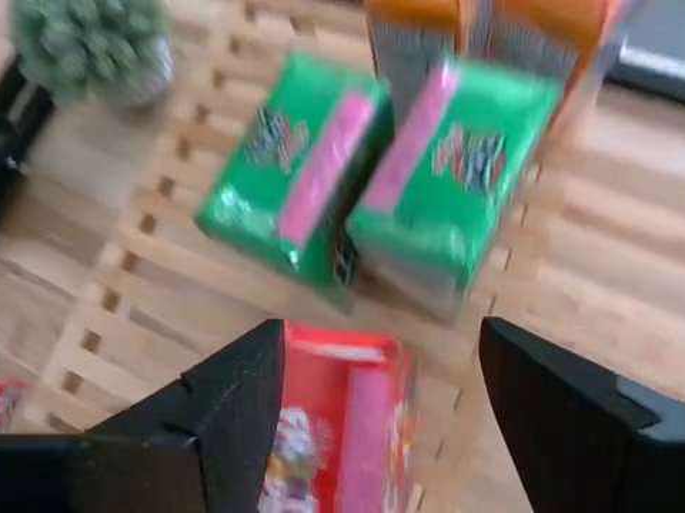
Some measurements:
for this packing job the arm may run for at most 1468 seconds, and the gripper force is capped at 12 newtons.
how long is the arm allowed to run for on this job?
it can run for at most 1468 seconds.
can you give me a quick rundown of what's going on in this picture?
it's a blurry view looking down past two black gripper fingers at some colorful packages on a wooden rack. there are two green ones, a red one between the fingers and some orange ones at the top. a potted succulent sits in the upper left corner.
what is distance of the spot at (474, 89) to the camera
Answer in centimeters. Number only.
14.5
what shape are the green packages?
they're rectangular, like small boxes.
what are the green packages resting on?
they're resting on a slatted wooden rack.
